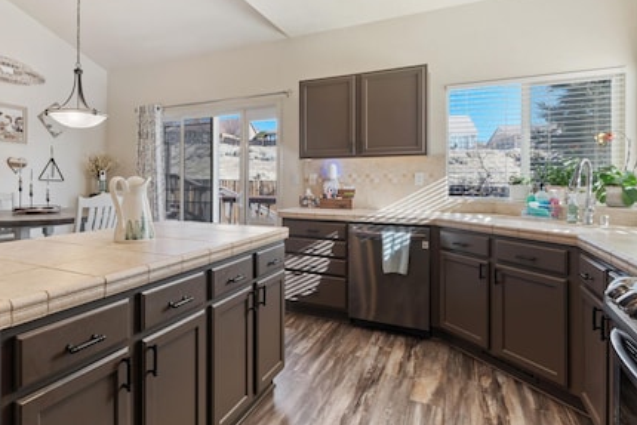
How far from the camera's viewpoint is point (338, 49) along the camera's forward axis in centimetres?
382

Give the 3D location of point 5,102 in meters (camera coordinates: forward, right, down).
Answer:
(3.66, -3.41, -1.18)

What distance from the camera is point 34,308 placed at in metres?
0.88

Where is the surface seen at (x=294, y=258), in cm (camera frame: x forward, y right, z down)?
(349, -24, 39)

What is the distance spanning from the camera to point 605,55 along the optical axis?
3.12m

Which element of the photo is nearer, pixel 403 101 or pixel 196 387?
pixel 196 387

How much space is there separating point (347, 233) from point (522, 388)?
1.46 m

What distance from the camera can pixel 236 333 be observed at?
1.81 meters

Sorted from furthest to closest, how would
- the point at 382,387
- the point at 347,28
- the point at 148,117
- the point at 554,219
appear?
the point at 148,117
the point at 347,28
the point at 554,219
the point at 382,387

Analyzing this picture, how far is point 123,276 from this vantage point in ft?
3.75

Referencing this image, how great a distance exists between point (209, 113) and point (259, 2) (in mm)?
1662

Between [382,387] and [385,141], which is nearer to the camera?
[382,387]

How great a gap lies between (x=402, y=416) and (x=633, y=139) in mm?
2602

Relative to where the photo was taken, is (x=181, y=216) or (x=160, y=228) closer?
(x=160, y=228)

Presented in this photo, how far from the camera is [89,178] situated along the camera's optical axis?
4.83 metres

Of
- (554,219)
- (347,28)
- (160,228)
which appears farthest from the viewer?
(347,28)

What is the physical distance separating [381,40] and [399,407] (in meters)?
3.03

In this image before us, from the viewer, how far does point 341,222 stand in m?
3.32

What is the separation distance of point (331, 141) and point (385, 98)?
1.97ft

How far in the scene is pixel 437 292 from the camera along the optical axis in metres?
3.11

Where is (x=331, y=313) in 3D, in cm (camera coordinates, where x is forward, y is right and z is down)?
(349, 8, 85)

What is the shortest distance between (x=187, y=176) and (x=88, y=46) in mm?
2088

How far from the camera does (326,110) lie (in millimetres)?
3555
